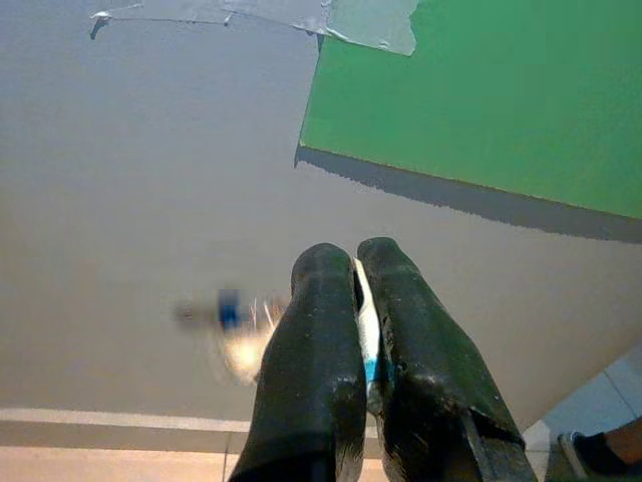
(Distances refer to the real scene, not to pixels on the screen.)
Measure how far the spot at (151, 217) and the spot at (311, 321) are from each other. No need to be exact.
390 millimeters

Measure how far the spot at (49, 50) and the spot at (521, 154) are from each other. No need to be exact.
410 millimeters

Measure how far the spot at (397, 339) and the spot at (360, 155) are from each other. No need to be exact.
322 millimeters

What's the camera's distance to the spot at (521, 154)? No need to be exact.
379 millimeters

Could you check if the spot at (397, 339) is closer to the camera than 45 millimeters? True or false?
False

